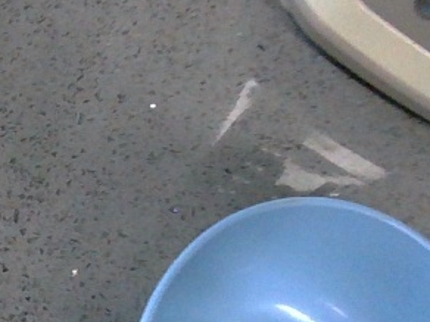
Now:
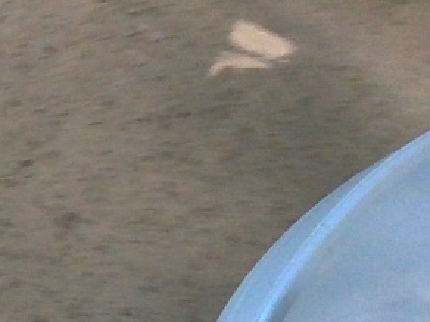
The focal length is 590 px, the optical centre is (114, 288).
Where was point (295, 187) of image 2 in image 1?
hidden
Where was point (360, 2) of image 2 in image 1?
out of view
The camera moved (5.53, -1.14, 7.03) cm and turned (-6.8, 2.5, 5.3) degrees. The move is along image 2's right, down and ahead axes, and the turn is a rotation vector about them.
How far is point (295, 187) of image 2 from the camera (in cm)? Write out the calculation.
Same point in image 1: hidden, so can't triangulate
Estimated depth ≈ 20.4 cm
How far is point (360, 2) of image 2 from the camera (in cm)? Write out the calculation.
Same point in image 1: out of view, so can't triangulate
Estimated depth ≈ 23.2 cm
